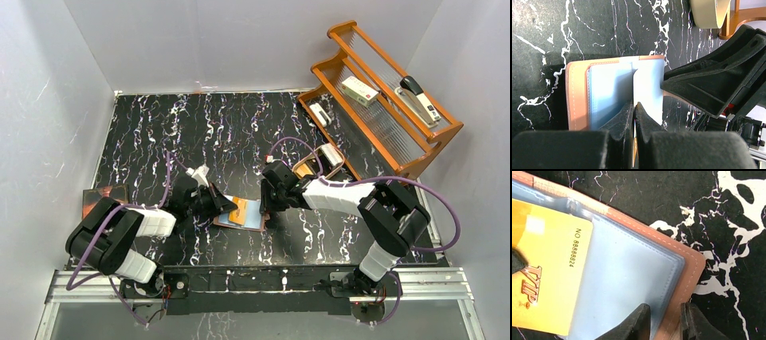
- the orange-gold credit card at 533,270 sideways distance from gripper (centimeters): left by 7.4
